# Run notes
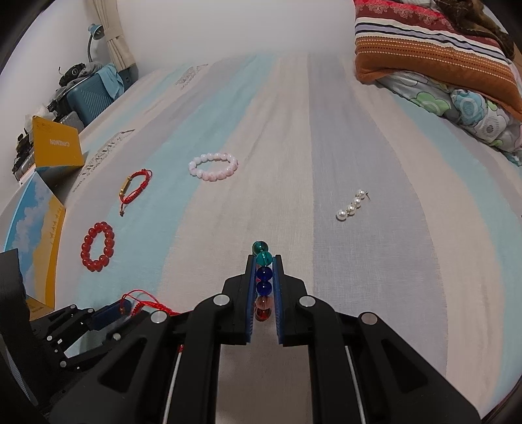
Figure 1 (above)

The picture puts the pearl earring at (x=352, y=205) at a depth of eight inches.
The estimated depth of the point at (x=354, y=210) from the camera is eight inches.
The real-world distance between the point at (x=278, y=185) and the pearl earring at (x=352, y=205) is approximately four inches.
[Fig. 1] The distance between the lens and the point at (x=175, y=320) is three inches.
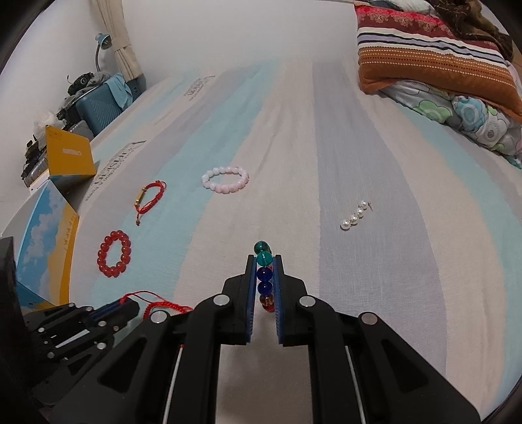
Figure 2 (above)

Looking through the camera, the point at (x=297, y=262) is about eight inches away.
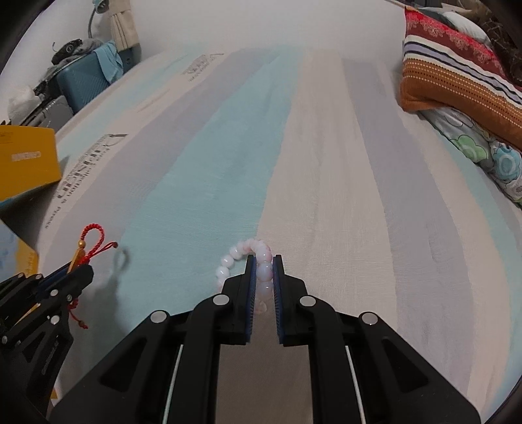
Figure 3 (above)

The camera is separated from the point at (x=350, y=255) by seven inches.
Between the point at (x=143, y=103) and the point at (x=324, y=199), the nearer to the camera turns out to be the point at (x=324, y=199).
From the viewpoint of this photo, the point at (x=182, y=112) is fifteen inches away.
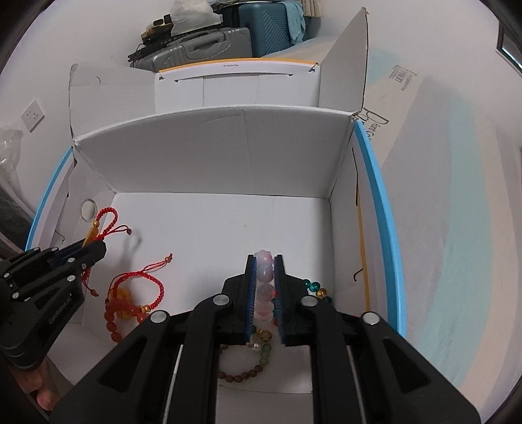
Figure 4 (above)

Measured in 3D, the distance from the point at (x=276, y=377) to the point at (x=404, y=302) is six inches.
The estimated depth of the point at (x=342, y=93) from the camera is seven inches.
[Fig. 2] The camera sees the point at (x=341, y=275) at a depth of seven inches.
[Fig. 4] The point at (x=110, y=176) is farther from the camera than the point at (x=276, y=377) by three inches.
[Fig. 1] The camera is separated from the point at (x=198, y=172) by eleven inches.
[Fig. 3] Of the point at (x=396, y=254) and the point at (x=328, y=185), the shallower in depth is the point at (x=396, y=254).
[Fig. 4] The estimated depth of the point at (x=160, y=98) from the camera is thirteen inches.
